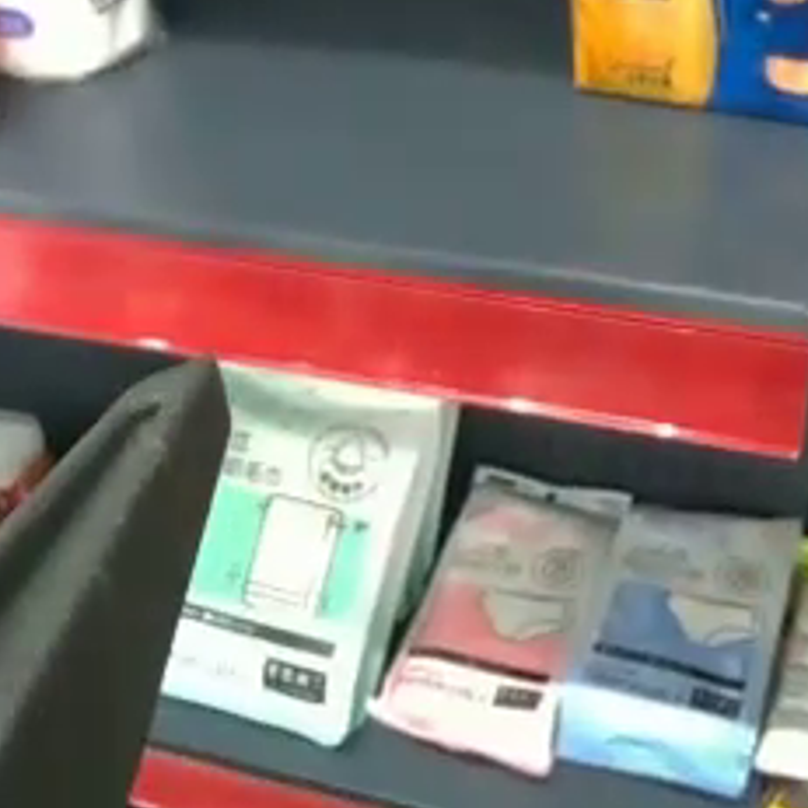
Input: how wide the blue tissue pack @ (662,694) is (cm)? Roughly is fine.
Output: about 10 cm
